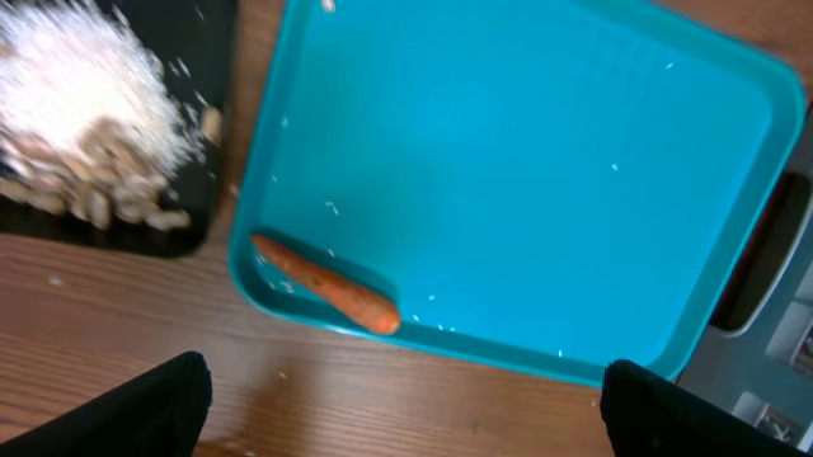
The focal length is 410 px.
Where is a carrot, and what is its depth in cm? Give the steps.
Location: (328, 282)
Edges: (251, 238), (399, 327)
Apparent span = sqrt((399 - 251)^2 + (327 - 238)^2) = 173 px
Physical span: about 12.9 cm
Distance from the camera = focal length * physical span / apparent span = 410 * 12.9 / 173 = 30.6 cm
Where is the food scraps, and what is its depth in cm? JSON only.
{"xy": [88, 127], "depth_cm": 27.0}
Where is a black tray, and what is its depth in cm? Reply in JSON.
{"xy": [219, 64], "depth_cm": 27.6}
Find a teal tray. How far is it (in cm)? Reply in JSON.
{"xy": [534, 151], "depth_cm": 32.5}
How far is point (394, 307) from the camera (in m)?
0.318
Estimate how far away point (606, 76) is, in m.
0.319
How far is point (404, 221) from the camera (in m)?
0.324
